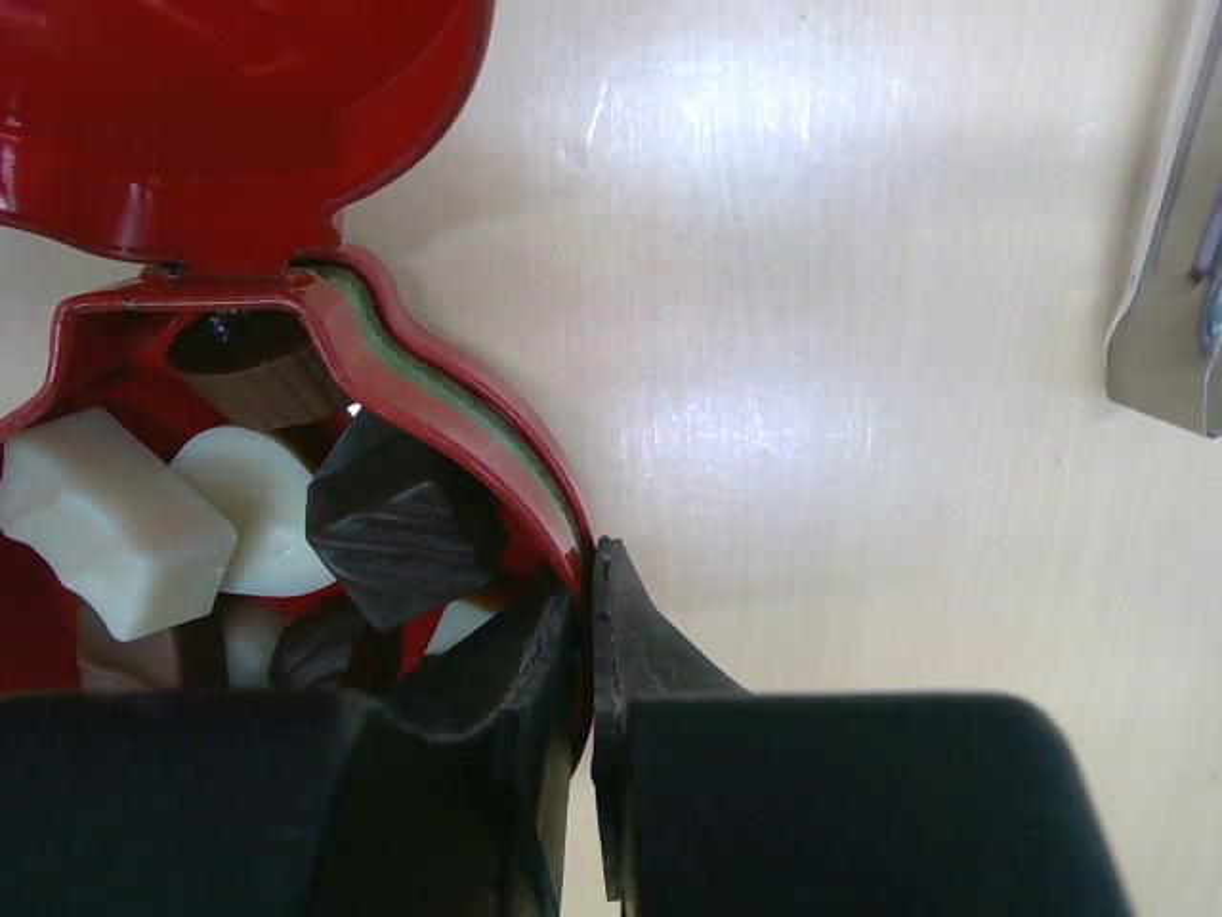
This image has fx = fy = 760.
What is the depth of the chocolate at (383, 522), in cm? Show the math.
Real span: about 3.2 cm
Endpoints: (317, 474), (476, 589)
Apparent span = sqrt((476 - 317)^2 + (589 - 474)^2) = 196 px
Distance = focal length * real span / apparent span = 760 * 3.2 / 196 = 12.4 cm
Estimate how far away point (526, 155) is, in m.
0.137
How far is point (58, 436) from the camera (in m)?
0.117
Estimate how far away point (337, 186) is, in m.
0.109
